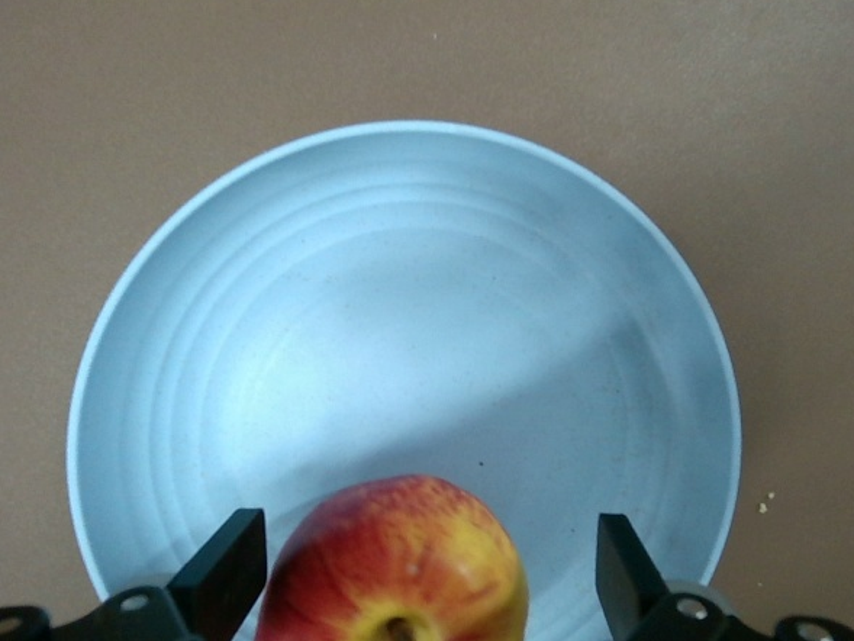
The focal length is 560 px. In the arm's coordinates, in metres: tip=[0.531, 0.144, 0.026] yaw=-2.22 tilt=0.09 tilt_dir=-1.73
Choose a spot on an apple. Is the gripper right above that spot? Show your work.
Apple: pixel (392, 577)
Going straight down, the gripper lands at: (433, 546)
Error right in the picture ≈ -0.010 m
Error up in the picture ≈ 0.005 m, after correcting for the viewing angle (in raw pixels, the point is below the landing spot)
Picture right, in the arm's axes = (cos(yaw), sin(yaw)) = (cos(-2.22), sin(-2.22)) = (-0.605, -0.797)
Picture up, in the arm's axes = (-sin(yaw), cos(yaw)) = (0.797, -0.605)
Move = error right × picture right + error up × picture up = -0.010 × (-0.605, -0.797) + 0.005 × (0.797, -0.605) = (0.010, 0.005) m
Goal = tip + move = (0.531, 0.144) + (0.010, 0.005) = (0.541, 0.149) m
Length of the move = √(0.010² + 0.005²) = 0.011 m
Lined up (within 0.02 m)? 0.011 < 0.02, so yes
